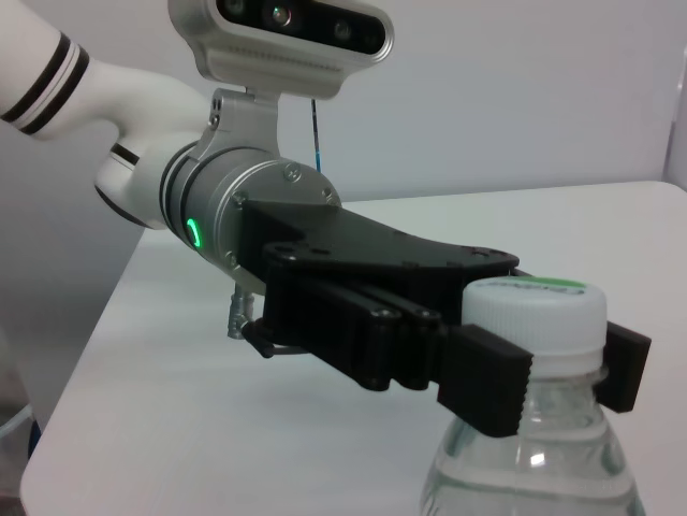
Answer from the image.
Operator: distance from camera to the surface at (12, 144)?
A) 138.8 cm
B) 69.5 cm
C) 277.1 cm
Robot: B
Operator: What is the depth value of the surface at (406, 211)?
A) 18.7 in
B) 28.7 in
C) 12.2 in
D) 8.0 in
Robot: B
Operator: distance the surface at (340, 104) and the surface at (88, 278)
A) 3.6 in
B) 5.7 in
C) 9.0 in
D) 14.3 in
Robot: D
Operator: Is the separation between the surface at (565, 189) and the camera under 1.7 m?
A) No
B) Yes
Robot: B
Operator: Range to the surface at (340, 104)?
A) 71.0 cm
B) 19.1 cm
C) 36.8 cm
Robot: A
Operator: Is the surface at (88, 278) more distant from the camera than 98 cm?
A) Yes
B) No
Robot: B
